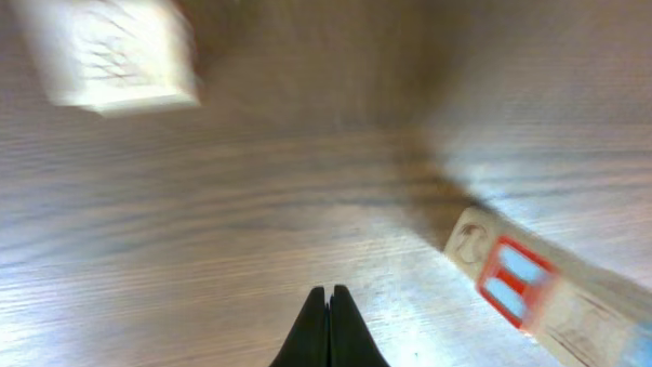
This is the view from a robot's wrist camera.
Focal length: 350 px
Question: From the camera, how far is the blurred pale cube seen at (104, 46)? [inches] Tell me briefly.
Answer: Estimated at 3.9 inches.

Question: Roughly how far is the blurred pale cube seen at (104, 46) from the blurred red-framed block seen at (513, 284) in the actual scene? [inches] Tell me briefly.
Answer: Roughly 6.5 inches.

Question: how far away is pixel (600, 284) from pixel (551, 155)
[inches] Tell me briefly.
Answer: ~3.6 inches

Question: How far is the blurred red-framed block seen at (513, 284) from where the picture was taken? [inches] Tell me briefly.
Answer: The blurred red-framed block seen at (513, 284) sits about 5.5 inches away.

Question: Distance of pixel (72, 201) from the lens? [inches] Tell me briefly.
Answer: I'd estimate 5.4 inches.

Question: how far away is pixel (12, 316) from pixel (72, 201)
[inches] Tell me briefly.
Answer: About 2.2 inches, straight-line.

